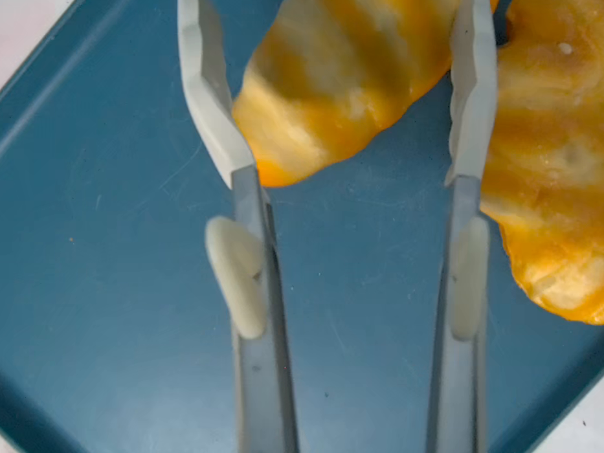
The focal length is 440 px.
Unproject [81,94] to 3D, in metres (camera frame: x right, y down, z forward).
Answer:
(-0.096, -0.054, 0.209)

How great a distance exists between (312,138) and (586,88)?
101mm

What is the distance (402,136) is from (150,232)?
0.12 metres

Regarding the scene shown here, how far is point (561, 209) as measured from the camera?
14.9 cm

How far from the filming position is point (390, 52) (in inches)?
6.21

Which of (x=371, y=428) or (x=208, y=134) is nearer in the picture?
(x=208, y=134)

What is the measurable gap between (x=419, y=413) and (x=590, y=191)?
4.66 inches

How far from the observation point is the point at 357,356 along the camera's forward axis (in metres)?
0.20

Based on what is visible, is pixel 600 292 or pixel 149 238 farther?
pixel 149 238

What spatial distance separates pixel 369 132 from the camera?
170mm

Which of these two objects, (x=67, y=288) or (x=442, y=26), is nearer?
(x=442, y=26)

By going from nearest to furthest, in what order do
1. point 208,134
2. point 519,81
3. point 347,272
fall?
point 208,134 → point 519,81 → point 347,272

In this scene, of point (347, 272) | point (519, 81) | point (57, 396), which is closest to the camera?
point (519, 81)

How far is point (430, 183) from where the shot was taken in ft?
0.63

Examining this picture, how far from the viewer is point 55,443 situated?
218 mm

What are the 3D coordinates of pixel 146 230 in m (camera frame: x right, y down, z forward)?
(-0.068, 0.002, 0.209)

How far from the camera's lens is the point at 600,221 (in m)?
0.15

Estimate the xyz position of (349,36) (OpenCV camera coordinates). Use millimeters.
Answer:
(18, -63, 157)

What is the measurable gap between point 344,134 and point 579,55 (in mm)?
88

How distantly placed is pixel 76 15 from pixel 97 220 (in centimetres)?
8.2

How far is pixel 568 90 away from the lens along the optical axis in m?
0.15

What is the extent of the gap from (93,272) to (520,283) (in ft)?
0.62

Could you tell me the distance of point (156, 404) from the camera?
0.21 meters
